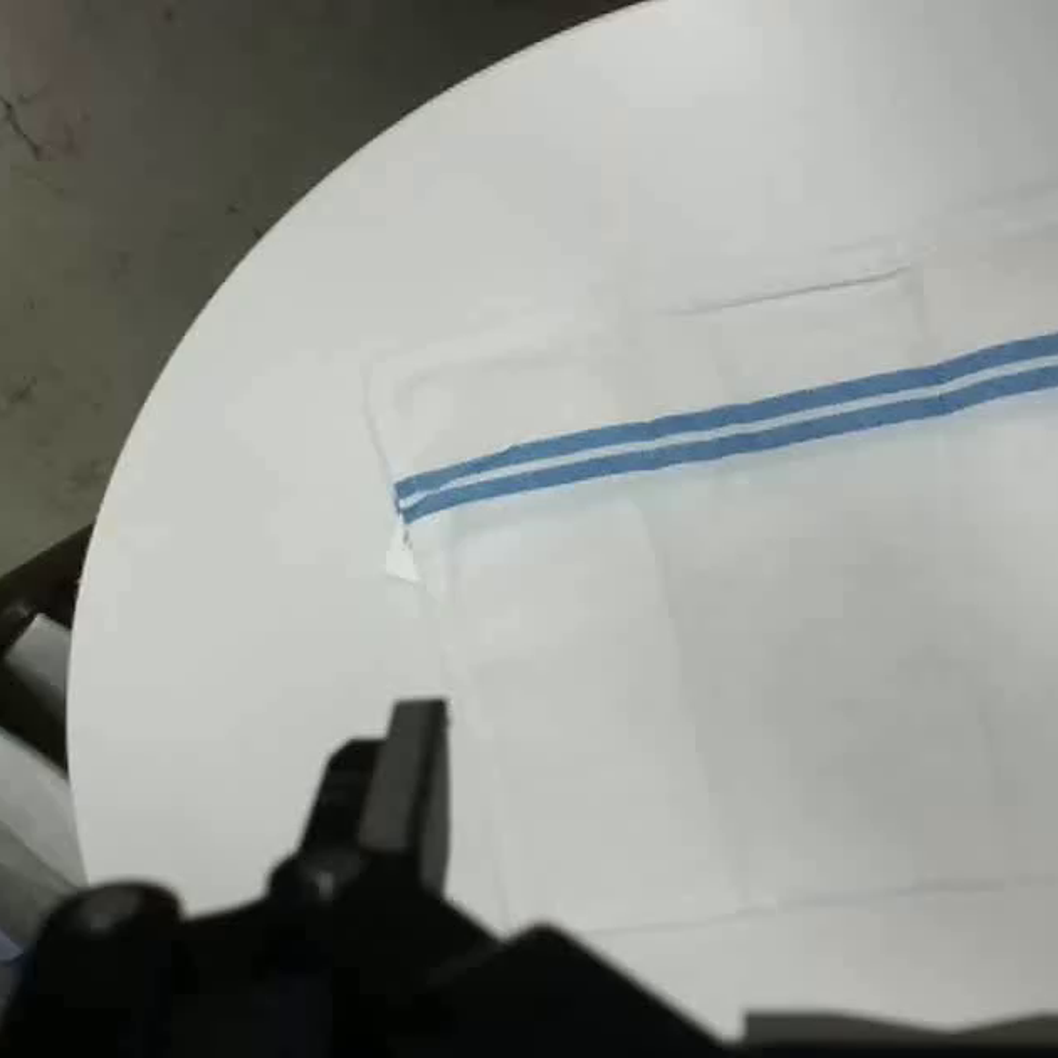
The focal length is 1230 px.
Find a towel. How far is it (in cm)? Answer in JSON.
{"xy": [850, 514], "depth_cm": 59.7}
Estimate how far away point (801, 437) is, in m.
0.59
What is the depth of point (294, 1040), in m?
0.12
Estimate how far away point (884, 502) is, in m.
0.59
